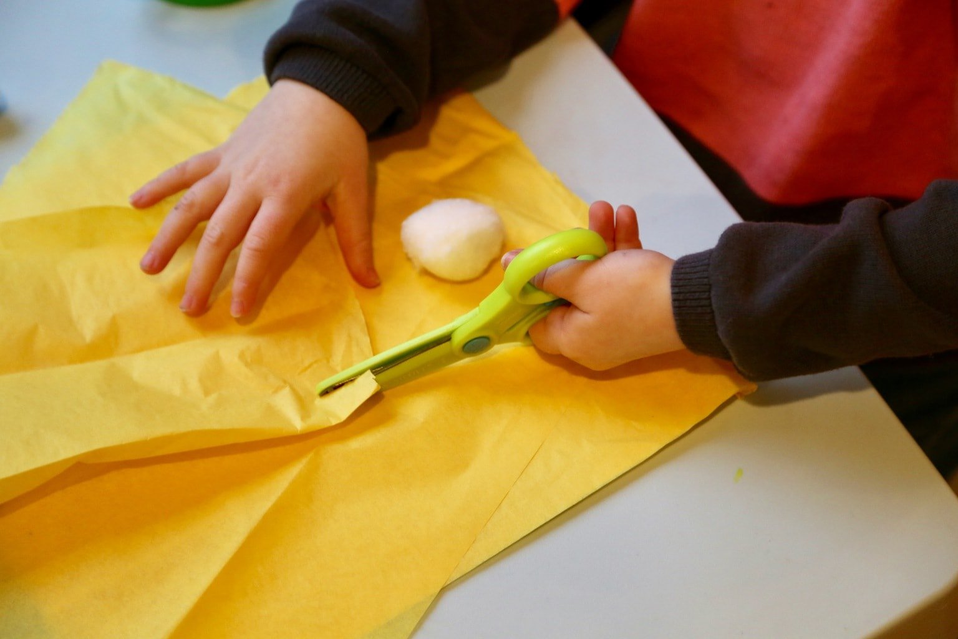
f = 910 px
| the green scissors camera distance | 35.1 centimeters |
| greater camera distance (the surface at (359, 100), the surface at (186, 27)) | The surface at (186, 27) |
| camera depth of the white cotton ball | 37.5 centimeters |
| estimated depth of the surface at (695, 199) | 41.6 centimeters |
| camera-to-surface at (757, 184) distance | 49.2 centimeters |
